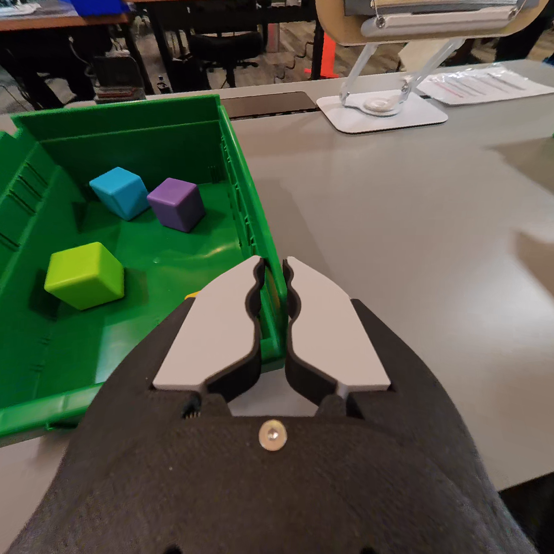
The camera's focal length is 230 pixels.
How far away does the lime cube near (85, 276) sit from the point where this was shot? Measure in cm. 19.6
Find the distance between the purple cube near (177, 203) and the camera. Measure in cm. 24.9
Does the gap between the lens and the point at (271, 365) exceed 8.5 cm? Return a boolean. True
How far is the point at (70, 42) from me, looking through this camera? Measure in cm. 115.1
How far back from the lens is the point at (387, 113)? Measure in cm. 45.0
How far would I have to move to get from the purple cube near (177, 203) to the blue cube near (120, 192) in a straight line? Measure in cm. 7.5
